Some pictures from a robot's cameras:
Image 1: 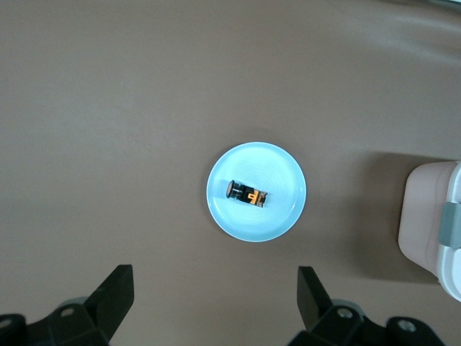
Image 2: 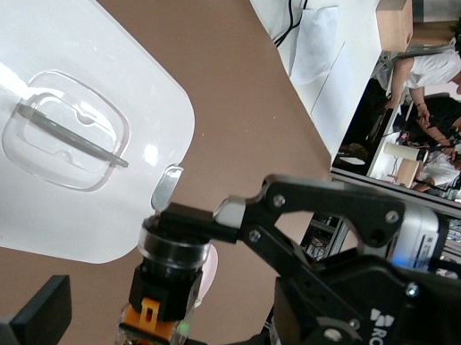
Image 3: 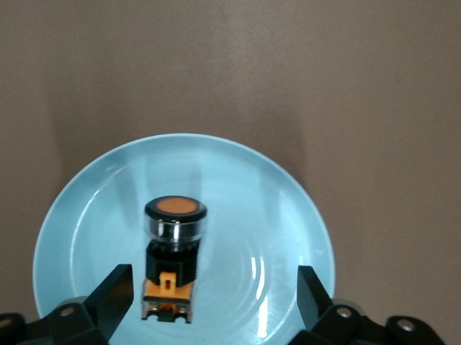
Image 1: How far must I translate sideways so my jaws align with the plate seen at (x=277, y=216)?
Looks like 9.6 centimeters right.

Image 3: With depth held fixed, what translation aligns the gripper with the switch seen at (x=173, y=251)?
The offset is 2.2 centimeters left and 2.1 centimeters up.

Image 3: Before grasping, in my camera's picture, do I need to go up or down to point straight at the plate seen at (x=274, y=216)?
Nudge it up.

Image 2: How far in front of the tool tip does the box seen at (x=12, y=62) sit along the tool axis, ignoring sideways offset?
The box seen at (x=12, y=62) is 11.9 centimeters ahead.

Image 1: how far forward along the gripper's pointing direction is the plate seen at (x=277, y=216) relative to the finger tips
Roughly 36.9 centimeters.

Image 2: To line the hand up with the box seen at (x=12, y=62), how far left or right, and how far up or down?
13.3 centimeters left and 13.3 centimeters up should do it.

